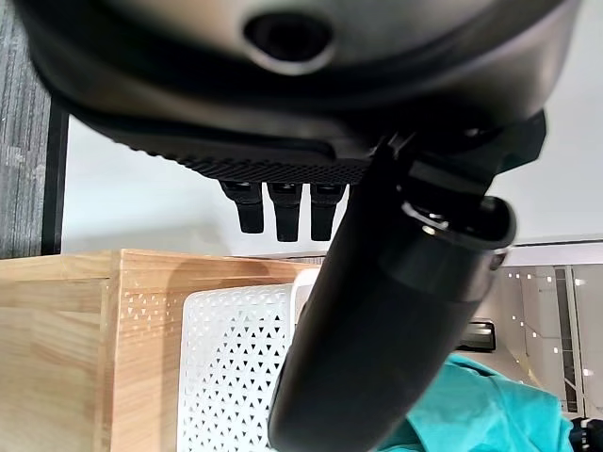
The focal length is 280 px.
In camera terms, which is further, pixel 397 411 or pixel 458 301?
pixel 397 411

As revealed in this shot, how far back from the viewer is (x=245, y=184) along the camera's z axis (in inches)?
4.08

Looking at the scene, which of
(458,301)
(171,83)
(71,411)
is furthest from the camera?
(71,411)

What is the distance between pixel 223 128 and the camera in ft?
0.218

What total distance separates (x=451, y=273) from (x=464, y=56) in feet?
0.144

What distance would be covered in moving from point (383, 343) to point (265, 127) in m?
0.063

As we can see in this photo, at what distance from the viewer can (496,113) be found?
2.46 inches

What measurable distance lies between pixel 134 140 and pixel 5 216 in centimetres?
74.6

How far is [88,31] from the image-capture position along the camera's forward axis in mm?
44

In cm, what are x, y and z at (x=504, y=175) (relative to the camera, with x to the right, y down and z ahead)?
(17.4, -5.7, 26.3)

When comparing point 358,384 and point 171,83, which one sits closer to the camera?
point 171,83

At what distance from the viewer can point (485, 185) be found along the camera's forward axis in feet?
0.220

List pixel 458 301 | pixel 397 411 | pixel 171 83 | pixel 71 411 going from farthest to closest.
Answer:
pixel 71 411 → pixel 397 411 → pixel 458 301 → pixel 171 83

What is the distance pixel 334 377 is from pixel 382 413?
0.032m

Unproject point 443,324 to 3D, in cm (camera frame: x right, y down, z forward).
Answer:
(3.3, 2.3, 7.4)

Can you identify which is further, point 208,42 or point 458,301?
point 458,301

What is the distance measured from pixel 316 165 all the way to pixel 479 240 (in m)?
0.043

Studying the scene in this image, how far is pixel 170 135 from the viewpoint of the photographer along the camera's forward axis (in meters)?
0.066

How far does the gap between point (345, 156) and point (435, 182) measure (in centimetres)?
2.2

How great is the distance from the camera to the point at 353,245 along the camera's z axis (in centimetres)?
7.1

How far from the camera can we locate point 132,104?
50mm

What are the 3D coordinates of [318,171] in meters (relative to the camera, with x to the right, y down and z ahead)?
(0.001, -0.018, 0.079)

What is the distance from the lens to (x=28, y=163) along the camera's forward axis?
58.4cm
